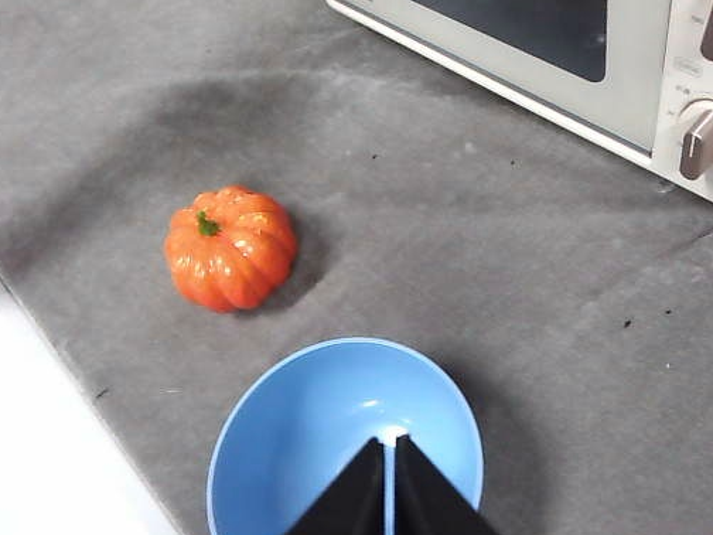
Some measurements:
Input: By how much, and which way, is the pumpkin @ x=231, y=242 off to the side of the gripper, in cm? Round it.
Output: left 10 cm
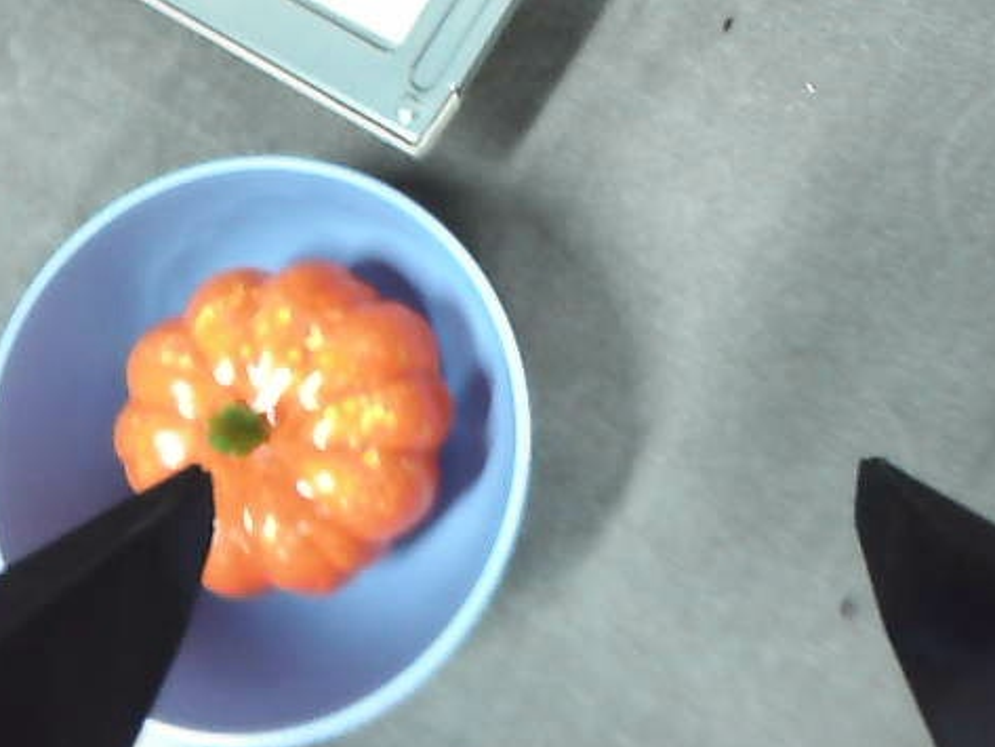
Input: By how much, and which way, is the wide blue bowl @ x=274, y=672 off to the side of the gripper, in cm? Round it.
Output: left 6 cm
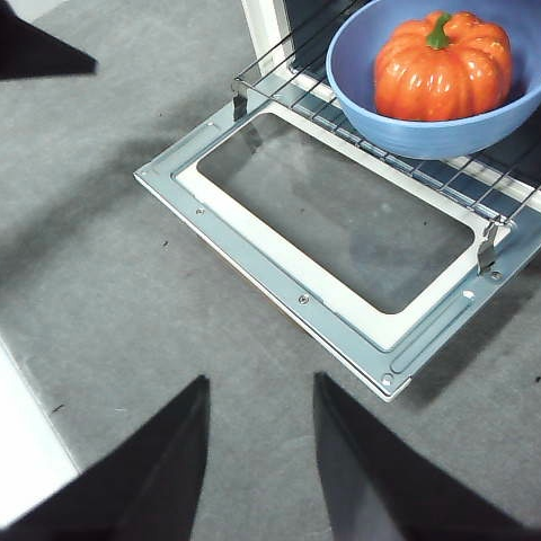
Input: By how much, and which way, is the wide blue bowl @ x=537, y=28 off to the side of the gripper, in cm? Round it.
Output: right 16 cm
